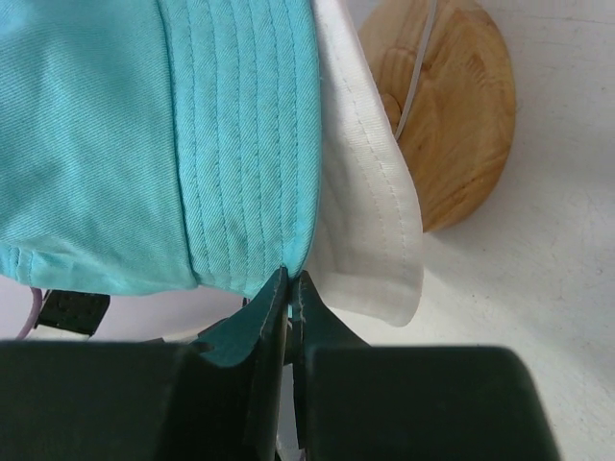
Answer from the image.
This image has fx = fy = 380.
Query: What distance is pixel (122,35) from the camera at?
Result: That's 14.3 cm.
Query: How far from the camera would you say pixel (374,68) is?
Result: Close to 25.1 cm.
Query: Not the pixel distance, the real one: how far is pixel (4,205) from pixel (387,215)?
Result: The distance is about 15.3 cm.
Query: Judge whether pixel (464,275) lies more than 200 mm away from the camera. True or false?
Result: True.
